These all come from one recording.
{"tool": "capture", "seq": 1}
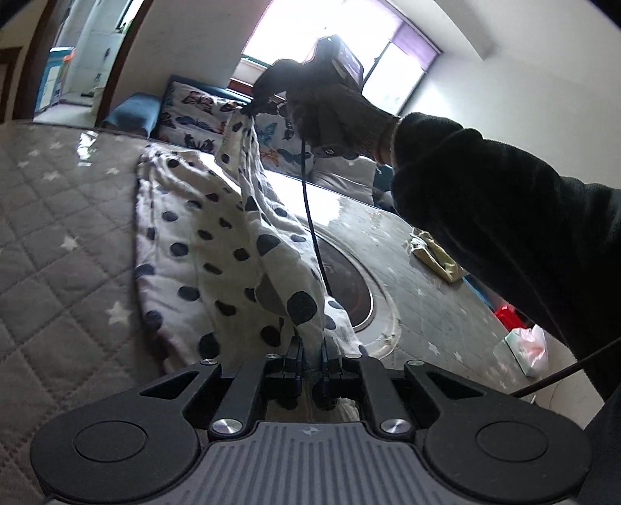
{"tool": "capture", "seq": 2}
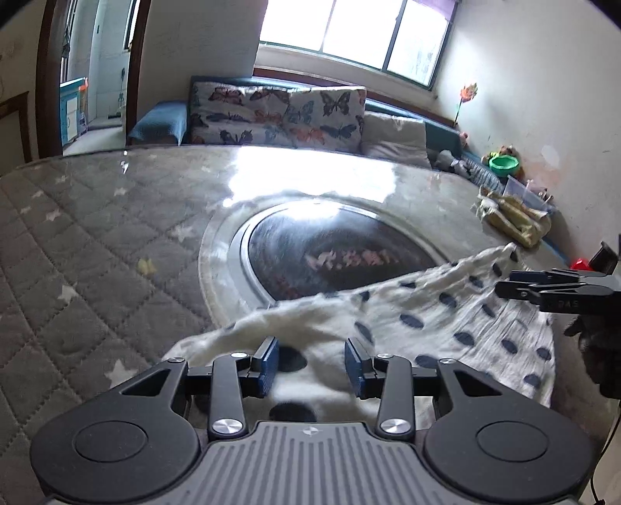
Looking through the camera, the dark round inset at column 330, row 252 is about 12 inches away.
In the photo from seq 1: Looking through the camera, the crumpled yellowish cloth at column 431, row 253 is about 28 inches away.
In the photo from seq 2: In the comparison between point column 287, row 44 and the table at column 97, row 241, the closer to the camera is the table at column 97, row 241.
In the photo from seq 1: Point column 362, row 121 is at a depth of 11 inches.
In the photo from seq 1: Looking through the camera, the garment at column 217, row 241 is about 13 inches away.
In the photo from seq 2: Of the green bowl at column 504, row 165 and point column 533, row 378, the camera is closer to point column 533, row 378.
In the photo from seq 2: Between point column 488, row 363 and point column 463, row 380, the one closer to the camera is point column 463, row 380.
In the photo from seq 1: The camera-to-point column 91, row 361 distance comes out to 6 inches.
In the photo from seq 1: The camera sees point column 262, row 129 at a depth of 67 inches.
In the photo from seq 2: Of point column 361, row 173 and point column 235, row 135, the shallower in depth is point column 361, row 173.
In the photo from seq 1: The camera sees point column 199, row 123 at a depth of 57 inches.
